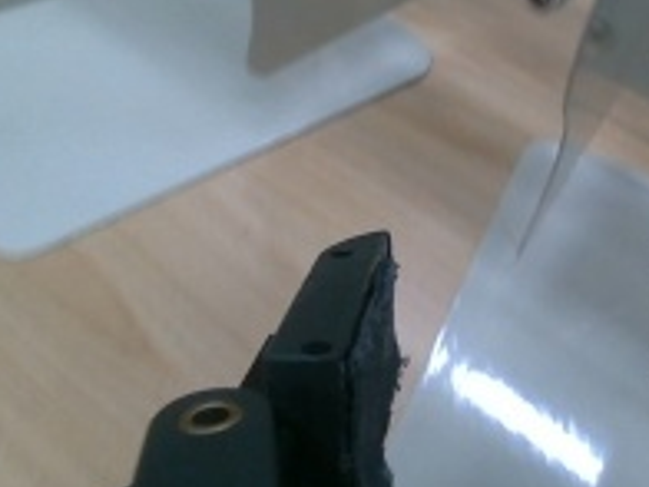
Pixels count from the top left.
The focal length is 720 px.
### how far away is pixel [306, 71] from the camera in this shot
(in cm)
22.8

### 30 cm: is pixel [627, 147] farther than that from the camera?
no

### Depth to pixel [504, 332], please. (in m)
0.178

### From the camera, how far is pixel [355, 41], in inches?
9.3

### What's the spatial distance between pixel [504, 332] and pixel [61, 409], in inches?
4.0

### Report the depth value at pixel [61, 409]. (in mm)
166

